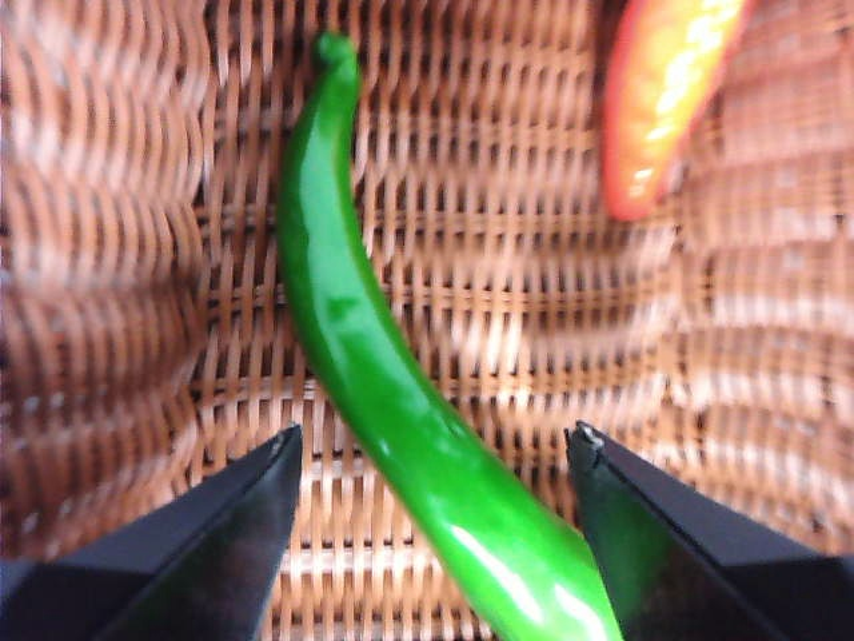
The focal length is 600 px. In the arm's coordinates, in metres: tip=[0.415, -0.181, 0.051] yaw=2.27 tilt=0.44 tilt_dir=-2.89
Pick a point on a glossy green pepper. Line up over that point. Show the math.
Glossy green pepper: at (402, 415)
Spot straight below the gripper: (436, 443)
Error right in the picture ≈ -0.008 m
Error up in the picture ≈ 0.006 m
Picture right, in the arm's axes = (cos(yaw), sin(yaw)) = (cos(2.27), sin(2.27)) = (-0.644, 0.765)
Picture up, in the arm's axes = (-sin(yaw), cos(yaw)) = (-0.765, -0.644)
Move = error right × picture right + error up × picture up = -0.008 × (-0.644, 0.765) + 0.006 × (-0.765, -0.644) = (0.001, -0.010) m
New position = tip + move = (0.415, -0.181) + (0.001, -0.010) = (0.416, -0.191) m
Distance to move = √(0.001² + (-0.010)²) = 0.010 m
Lined up before moving (within 0.02 m)? 0.010 < 0.02, so yes
